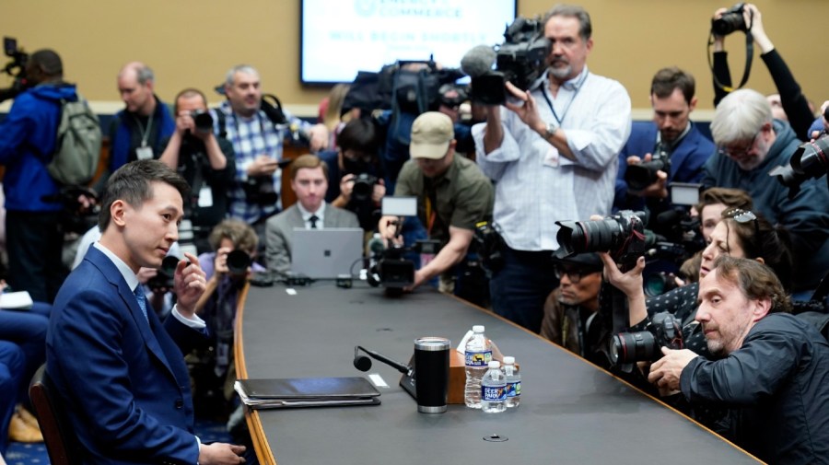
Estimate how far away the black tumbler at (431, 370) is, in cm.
231.2
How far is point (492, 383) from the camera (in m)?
2.324
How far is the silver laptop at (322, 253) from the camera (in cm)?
460.2
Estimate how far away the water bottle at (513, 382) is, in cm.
238.1
